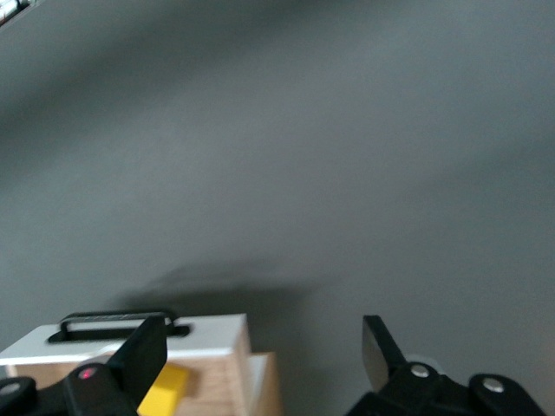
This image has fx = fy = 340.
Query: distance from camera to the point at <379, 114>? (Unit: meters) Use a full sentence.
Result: The point at <379, 114> lies at roughly 0.488 m from the camera.
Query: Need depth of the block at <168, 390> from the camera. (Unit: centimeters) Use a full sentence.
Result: Looking through the camera, the block at <168, 390> is about 42.6 cm away.
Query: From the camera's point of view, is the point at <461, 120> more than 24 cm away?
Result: yep
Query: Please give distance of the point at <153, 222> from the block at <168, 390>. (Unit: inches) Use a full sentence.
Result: distance from the point at <153, 222> to the block at <168, 390> is roughly 9.9 in
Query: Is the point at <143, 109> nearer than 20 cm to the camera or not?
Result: nope
